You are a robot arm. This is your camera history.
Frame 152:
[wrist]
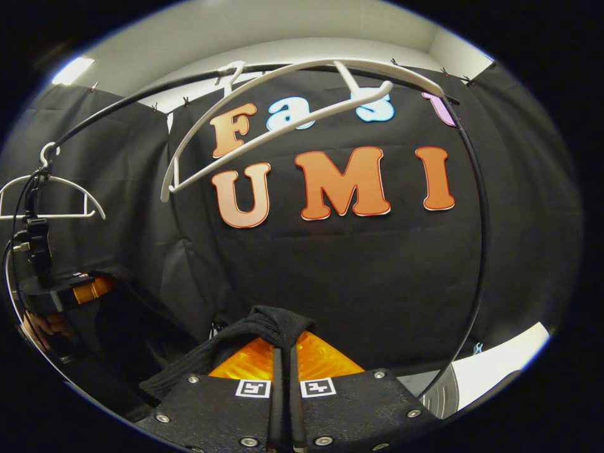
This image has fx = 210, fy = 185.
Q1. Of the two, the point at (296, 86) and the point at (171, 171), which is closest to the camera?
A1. The point at (171, 171).

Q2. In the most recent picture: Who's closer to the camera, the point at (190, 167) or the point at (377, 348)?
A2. The point at (377, 348) is nearer.

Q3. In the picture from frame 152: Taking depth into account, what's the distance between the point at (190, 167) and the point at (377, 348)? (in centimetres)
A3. Roughly 153.3 centimetres in a straight line.

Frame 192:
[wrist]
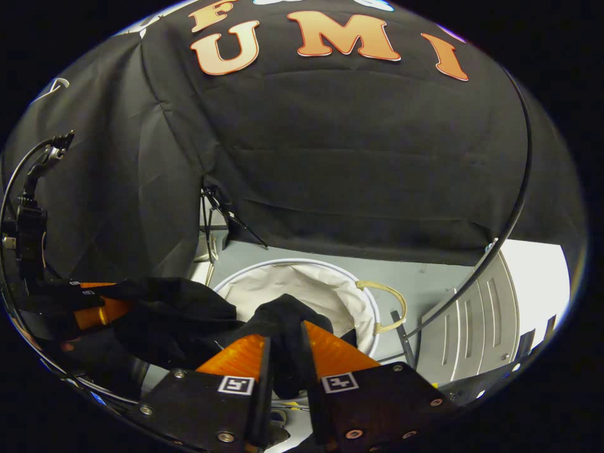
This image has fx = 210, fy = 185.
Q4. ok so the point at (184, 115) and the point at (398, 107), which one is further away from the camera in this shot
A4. the point at (184, 115)

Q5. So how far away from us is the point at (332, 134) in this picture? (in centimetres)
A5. Somewhere near 68.4 centimetres.

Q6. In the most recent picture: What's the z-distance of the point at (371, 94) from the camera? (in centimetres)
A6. Its depth is about 53.3 centimetres.

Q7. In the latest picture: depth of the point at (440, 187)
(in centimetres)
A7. Close to 72.2 centimetres.

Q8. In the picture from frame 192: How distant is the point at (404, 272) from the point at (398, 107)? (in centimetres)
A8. Just about 96.6 centimetres.

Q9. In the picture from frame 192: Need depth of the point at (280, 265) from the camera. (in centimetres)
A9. It's roughly 52.9 centimetres from the lens.

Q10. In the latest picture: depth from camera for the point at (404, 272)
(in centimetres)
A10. It's about 106.0 centimetres away.

